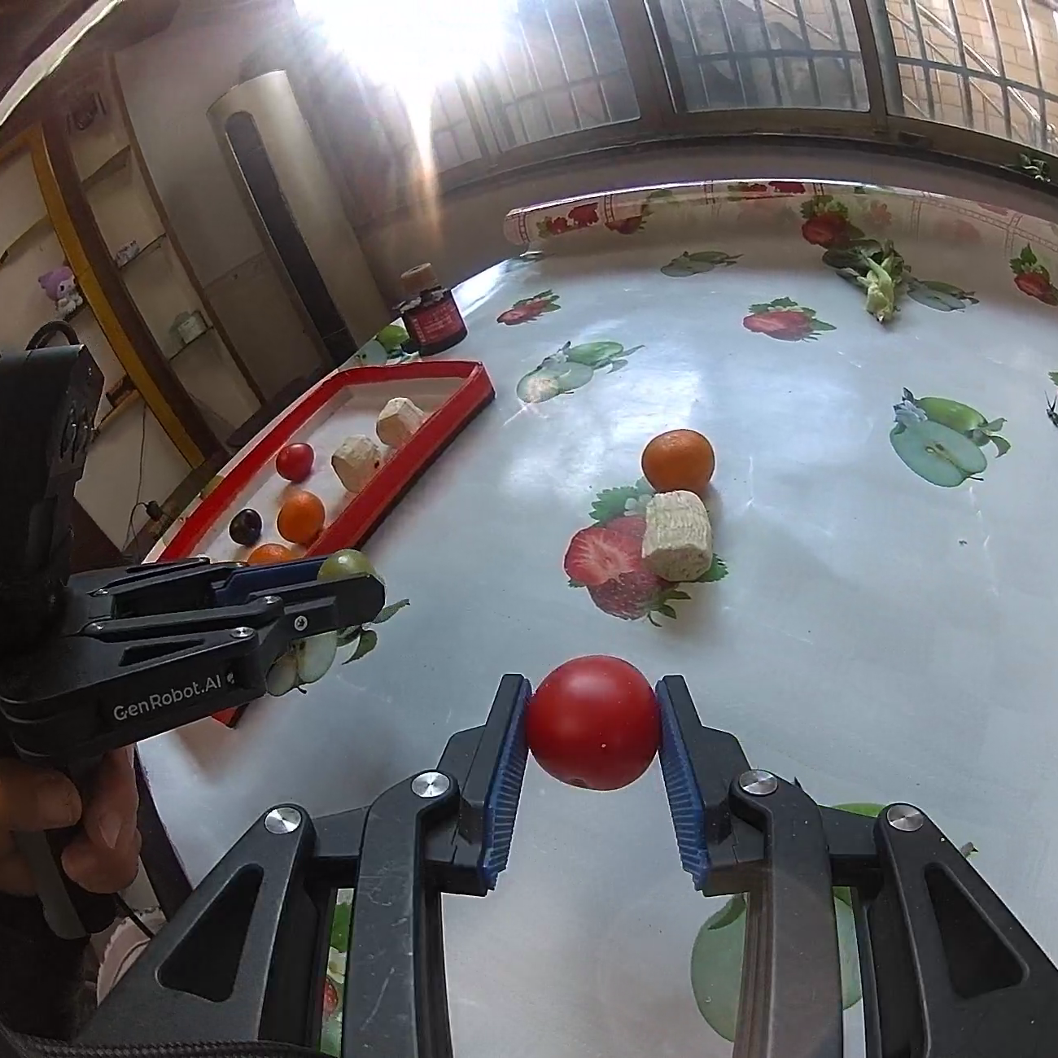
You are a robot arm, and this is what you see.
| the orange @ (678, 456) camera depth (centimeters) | 23 |
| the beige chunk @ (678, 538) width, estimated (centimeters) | 3 |
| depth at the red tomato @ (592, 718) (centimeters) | 10 |
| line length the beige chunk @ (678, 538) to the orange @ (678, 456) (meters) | 0.05 |
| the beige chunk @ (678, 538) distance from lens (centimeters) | 19 |
